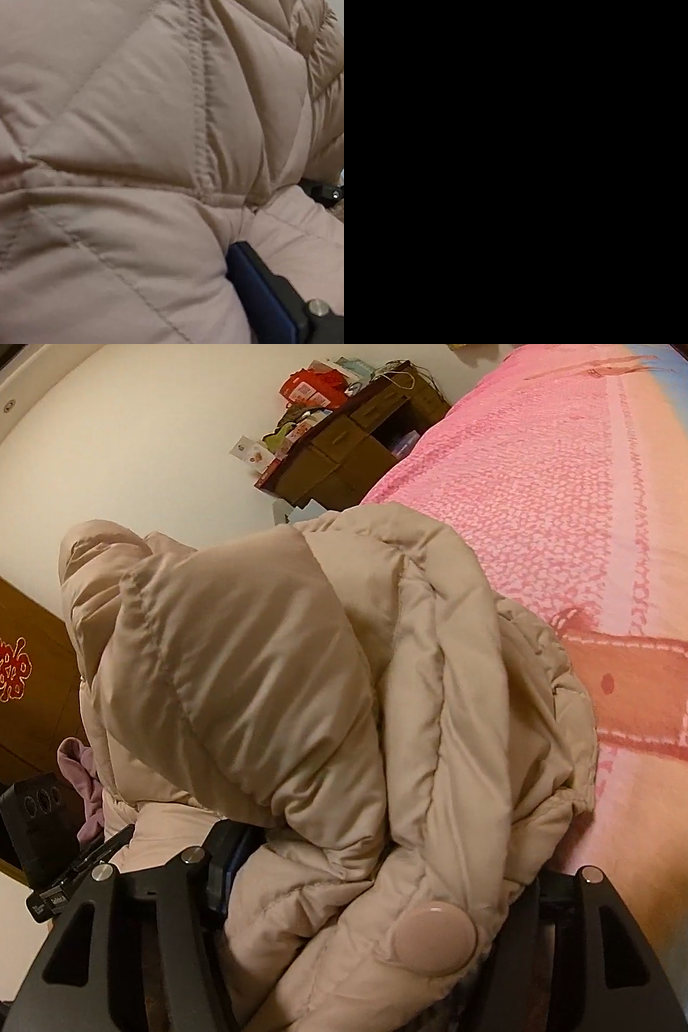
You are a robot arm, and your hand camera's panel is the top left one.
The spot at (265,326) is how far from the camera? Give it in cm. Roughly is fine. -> 8 cm
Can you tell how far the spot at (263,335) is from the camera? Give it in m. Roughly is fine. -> 0.08 m
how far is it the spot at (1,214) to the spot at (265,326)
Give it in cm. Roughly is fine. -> 9 cm
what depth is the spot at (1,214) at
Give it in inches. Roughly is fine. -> 3 in
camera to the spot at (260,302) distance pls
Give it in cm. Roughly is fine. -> 9 cm
